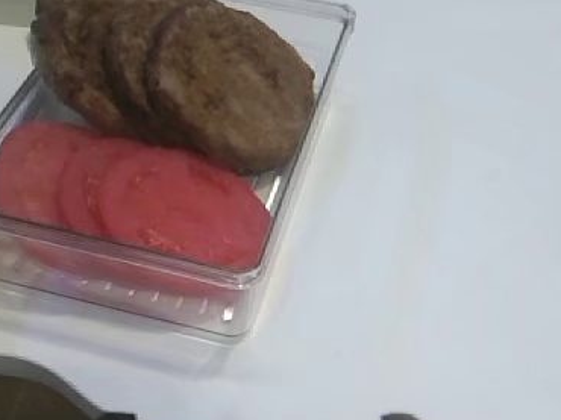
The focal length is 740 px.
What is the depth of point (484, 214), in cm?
36.3
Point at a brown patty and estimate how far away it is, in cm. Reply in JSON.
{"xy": [225, 79], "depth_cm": 35.6}
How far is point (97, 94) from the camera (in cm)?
34.0
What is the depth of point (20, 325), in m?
0.31
